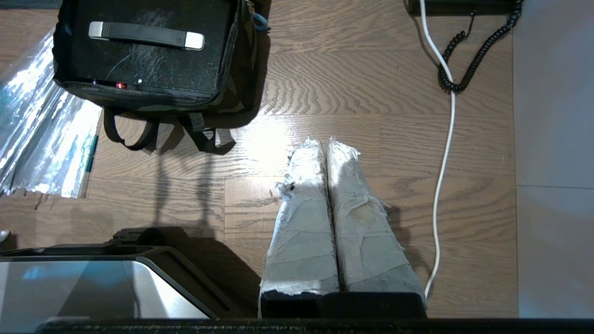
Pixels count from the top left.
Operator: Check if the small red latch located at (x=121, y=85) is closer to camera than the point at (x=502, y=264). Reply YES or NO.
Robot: YES
